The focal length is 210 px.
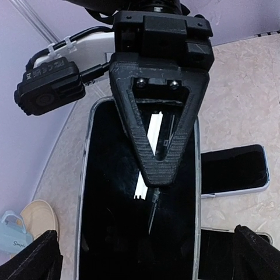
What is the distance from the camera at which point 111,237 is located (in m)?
0.112

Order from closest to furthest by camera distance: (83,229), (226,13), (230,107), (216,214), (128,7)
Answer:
1. (83,229)
2. (128,7)
3. (216,214)
4. (230,107)
5. (226,13)

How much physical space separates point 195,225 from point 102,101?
0.329 feet

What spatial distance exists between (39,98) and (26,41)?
0.616 meters

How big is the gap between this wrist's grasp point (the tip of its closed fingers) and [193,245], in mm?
32

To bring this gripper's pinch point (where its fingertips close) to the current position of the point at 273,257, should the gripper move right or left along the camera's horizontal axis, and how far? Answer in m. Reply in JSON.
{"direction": "right", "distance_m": 0.049}

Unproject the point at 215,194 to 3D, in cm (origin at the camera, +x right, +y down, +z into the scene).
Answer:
(10.8, 7.9, 27.8)

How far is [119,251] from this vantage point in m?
0.110

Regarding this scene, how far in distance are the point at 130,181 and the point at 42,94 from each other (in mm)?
89

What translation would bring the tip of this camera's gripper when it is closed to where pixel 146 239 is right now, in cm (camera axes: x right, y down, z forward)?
(0.1, 0.8, 1.8)

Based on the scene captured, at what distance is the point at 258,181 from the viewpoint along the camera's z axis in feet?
0.825

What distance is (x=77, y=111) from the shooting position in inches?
26.13

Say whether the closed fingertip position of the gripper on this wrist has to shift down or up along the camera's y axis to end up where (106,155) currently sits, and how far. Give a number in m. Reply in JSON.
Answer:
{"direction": "up", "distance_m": 0.041}

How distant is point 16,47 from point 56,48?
1.904 ft

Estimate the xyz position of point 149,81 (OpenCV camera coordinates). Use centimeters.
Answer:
(0.5, -3.5, 12.2)

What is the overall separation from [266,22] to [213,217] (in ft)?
1.826

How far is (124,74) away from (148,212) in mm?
85

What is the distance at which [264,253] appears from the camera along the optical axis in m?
0.064

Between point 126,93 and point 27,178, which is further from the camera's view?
point 27,178

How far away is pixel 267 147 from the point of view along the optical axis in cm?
28.0

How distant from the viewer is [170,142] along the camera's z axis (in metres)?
0.122

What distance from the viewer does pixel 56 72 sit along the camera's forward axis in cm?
13.3

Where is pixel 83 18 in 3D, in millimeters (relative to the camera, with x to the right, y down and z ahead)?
(-191, -405, 589)

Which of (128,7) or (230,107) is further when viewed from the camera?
(230,107)

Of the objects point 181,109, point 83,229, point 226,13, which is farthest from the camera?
point 226,13

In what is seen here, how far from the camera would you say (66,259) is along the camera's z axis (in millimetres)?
351

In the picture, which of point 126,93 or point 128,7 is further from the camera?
point 128,7
